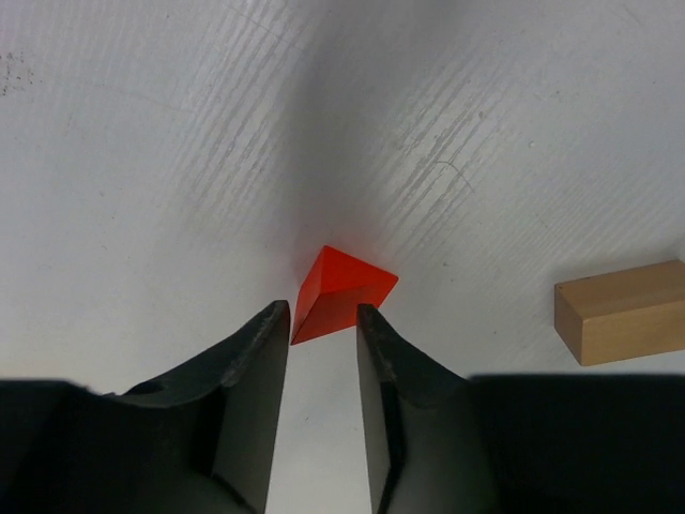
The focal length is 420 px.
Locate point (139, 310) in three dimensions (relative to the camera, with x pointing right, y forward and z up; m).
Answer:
(-0.085, 0.179, -0.020)

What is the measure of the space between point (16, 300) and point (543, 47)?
0.730 ft

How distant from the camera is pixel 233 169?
14.8 cm

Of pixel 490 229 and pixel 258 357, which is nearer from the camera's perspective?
pixel 258 357

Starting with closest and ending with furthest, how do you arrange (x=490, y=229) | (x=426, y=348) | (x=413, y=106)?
(x=413, y=106), (x=490, y=229), (x=426, y=348)

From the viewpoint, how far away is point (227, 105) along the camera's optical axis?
13.7 centimetres

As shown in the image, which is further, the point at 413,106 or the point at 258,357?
the point at 413,106

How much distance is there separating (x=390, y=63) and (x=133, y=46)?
0.263ft

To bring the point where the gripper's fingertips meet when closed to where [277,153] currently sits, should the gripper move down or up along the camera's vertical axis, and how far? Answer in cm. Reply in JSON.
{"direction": "up", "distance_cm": 5.5}

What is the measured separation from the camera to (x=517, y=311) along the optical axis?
0.180 m

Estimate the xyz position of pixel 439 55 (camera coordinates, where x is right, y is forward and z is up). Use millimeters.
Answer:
(32, 130, 65)

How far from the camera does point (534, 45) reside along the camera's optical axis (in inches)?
5.05

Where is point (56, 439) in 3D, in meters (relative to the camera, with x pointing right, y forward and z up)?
(-0.023, 0.034, -0.015)

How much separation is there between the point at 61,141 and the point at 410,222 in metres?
0.127

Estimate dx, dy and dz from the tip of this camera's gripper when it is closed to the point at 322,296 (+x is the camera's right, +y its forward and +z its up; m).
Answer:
(0.000, -0.006, 0.006)

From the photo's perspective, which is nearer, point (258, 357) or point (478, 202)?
point (258, 357)

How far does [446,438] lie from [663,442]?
17mm

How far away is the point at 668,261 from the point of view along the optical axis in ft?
0.550

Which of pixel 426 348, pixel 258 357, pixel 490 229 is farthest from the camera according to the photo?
pixel 426 348

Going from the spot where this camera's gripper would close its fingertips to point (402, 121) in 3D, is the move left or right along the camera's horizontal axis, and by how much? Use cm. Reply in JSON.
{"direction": "right", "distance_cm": 2.7}

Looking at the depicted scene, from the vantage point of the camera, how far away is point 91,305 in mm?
178

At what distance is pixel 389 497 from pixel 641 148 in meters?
0.145

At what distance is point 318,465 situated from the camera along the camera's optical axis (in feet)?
0.770

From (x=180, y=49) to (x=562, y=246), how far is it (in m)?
0.154

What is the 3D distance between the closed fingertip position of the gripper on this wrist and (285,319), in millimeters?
15

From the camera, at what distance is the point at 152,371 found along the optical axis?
0.647ft

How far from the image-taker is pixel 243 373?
0.276 feet
